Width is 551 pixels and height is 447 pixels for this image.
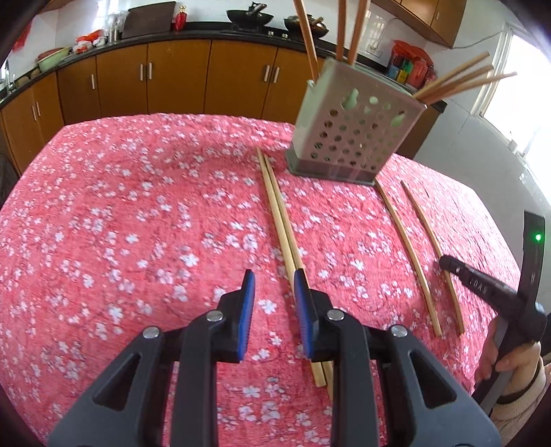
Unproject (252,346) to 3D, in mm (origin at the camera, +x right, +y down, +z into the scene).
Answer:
(-14, 78, 119)

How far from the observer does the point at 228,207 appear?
18.7 centimetres

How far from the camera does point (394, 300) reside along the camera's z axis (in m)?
0.163

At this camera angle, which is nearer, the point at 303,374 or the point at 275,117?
the point at 303,374

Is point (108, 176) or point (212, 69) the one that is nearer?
point (108, 176)

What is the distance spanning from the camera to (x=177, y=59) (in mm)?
795

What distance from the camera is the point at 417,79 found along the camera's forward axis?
1.156m

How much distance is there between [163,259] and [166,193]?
0.071 m

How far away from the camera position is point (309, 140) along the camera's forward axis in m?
0.207

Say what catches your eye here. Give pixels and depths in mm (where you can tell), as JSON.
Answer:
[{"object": "dark counter", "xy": [206, 33]}, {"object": "grey perforated utensil holder", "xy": [354, 127], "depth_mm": 193}, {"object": "pink floral cloth", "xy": [137, 224], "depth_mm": 151}]

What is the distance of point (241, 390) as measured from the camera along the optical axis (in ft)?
0.322

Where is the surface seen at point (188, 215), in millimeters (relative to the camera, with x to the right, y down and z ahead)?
(-74, -8, 170)

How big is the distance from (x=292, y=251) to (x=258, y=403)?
118mm

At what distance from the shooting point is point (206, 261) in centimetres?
14.9

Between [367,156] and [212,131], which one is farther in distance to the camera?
[212,131]

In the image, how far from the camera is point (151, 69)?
0.786 meters

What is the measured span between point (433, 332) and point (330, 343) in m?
0.174

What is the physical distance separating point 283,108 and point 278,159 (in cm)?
114.7
